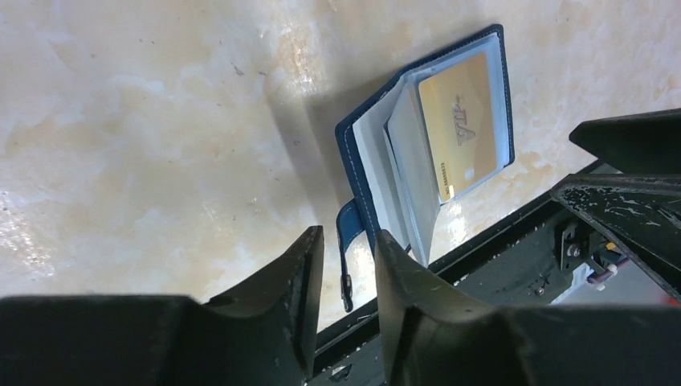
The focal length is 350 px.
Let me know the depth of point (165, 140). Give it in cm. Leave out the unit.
15.8
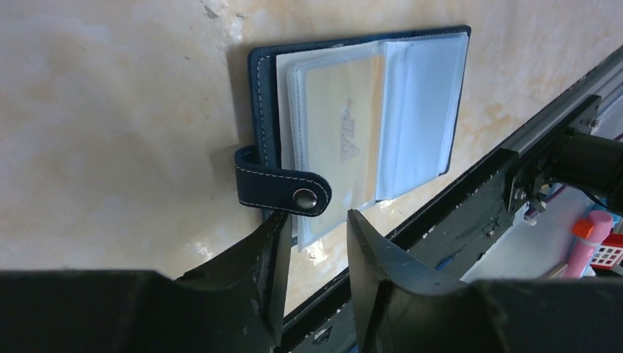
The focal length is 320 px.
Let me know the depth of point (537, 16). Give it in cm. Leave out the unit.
24.9
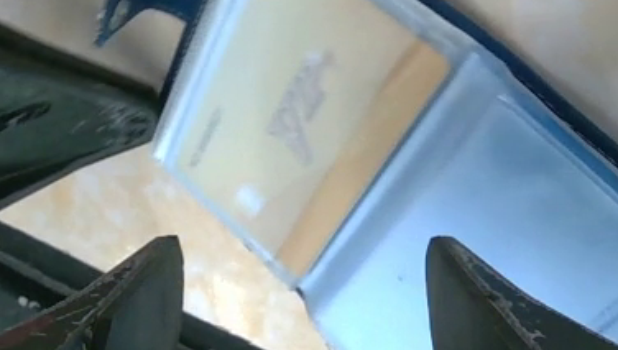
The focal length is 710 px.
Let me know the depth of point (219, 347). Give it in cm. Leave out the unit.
27.0
